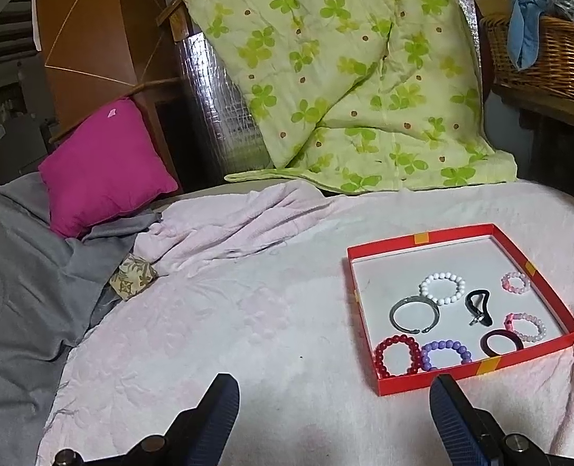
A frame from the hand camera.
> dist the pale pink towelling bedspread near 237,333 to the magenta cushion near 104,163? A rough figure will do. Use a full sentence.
The actual distance between the pale pink towelling bedspread near 237,333 and the magenta cushion near 104,163 is close to 26 inches.
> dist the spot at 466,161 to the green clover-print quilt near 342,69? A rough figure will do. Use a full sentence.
The actual distance between the spot at 466,161 and the green clover-print quilt near 342,69 is close to 18 inches.
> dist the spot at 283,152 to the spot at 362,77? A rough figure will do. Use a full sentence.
The actual distance between the spot at 283,152 and the spot at 362,77 is close to 14 inches.
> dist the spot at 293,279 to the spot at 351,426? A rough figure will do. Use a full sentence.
The actual distance between the spot at 293,279 and the spot at 351,426 is close to 11 inches.
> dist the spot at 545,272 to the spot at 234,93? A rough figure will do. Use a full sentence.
The actual distance between the spot at 545,272 and the spot at 234,93 is close to 41 inches.
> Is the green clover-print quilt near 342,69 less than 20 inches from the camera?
no
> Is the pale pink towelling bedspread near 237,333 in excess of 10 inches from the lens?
yes
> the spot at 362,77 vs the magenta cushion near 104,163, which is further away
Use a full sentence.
Out of the spot at 362,77 and the magenta cushion near 104,163, the one further from the camera is the spot at 362,77.
